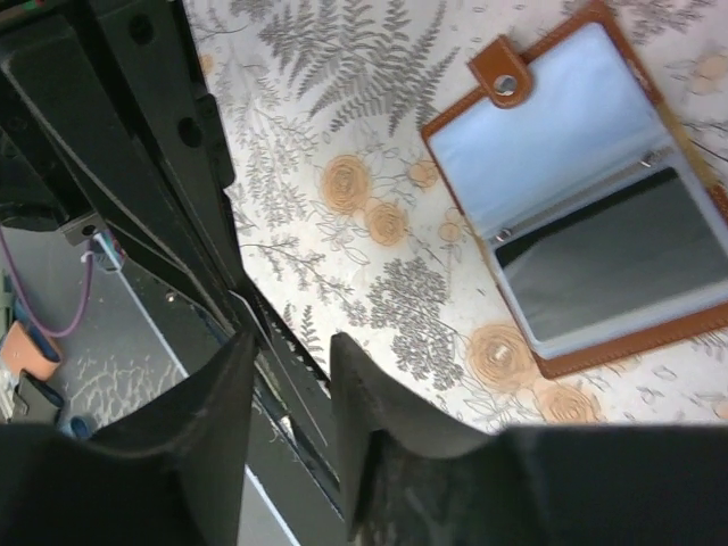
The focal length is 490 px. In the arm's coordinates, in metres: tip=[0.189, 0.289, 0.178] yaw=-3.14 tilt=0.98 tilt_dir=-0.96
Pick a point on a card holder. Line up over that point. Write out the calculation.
Card holder: pixel (629, 267)
Going straight down, the gripper lands at: (491, 281)
Gap right in the picture ≈ 0.066 m
Gap up in the picture ≈ 0.013 m
Picture right, in the arm's axes = (cos(yaw), sin(yaw)) = (cos(-3.14), sin(-3.14)) = (-1.000, -0.002)
Picture up, in the arm's axes = (-sin(yaw), cos(yaw)) = (0.002, -1.000)
Move = gap right × picture right + gap up × picture up = 0.066 × (-1.000, -0.002) + 0.013 × (0.002, -1.000) = (-0.066, -0.013) m
Target = tip + move = (0.189, 0.289) + (-0.066, -0.013) = (0.123, 0.276) m
Length of the move = √((-0.066)² + (-0.013)²) = 0.067 m
Already lined up (within 0.02 m)? 0.067 ≥ 0.02, so no
